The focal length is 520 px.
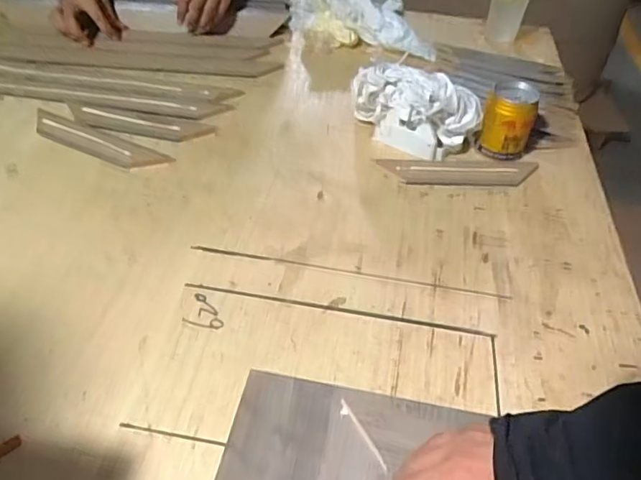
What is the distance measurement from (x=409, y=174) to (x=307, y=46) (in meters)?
0.363

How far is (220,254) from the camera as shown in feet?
1.840

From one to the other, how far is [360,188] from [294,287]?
0.180 m

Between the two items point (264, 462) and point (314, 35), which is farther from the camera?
point (314, 35)

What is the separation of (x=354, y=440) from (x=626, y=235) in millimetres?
1618

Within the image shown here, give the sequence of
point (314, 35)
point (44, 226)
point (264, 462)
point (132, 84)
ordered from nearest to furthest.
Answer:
point (264, 462), point (44, 226), point (132, 84), point (314, 35)

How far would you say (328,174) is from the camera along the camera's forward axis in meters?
0.673

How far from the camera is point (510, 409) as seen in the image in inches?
17.50

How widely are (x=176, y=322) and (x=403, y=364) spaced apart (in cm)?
21.7

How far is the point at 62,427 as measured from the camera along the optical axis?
41.7cm

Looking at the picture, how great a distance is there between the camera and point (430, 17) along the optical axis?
1033 millimetres

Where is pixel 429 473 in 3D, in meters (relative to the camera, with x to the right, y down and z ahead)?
(0.068, 0.147, 0.327)

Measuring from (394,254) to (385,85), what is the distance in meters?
0.227

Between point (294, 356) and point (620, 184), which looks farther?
point (620, 184)

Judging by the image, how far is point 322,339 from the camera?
49.3 centimetres

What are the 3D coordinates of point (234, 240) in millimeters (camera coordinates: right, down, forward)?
(-95, 0, 577)

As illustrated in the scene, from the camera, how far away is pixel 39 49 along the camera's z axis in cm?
81.9

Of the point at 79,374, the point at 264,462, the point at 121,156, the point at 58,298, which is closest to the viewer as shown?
the point at 264,462

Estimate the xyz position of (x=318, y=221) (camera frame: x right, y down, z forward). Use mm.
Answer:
(-2, -22, 612)

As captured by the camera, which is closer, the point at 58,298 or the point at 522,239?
the point at 58,298

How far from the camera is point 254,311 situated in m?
0.509

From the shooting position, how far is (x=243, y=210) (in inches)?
24.08

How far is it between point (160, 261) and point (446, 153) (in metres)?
0.402
